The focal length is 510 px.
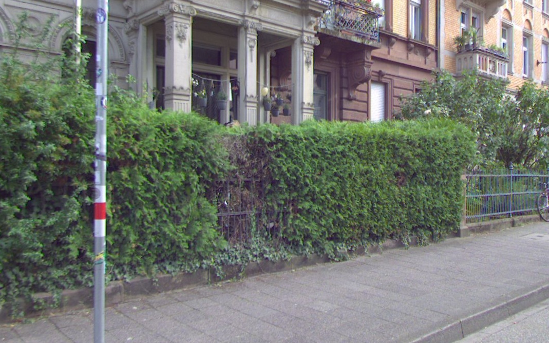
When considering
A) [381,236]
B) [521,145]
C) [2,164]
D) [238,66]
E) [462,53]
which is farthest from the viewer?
[462,53]

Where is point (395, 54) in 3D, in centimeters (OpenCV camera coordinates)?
(434, -404, 1796)

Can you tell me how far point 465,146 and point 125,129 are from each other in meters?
6.49

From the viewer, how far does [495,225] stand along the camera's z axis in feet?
34.9

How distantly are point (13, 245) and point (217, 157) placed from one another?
2.27m

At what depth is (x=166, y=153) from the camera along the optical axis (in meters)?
5.62

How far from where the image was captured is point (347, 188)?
7478mm

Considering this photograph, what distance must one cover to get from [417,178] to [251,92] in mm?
6319

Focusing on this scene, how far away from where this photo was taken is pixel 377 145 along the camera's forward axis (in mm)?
7959

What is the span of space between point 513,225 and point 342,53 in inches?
306

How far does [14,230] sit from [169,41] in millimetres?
6649

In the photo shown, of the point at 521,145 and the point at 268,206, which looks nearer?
the point at 268,206

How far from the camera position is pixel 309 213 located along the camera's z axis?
7124mm

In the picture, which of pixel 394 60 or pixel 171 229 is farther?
pixel 394 60

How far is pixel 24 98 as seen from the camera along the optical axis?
4.67 m

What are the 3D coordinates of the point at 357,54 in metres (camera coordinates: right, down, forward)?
(2.67, -3.62, 16.08)

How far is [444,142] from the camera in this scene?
8.97 m

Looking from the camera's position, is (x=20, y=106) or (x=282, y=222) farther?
(x=282, y=222)

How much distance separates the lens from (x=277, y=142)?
22.4ft

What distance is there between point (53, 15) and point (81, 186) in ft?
5.26

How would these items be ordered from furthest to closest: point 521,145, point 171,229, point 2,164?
point 521,145 > point 171,229 > point 2,164

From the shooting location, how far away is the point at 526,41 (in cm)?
2536

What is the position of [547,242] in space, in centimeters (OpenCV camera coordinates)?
(500, 125, 903)
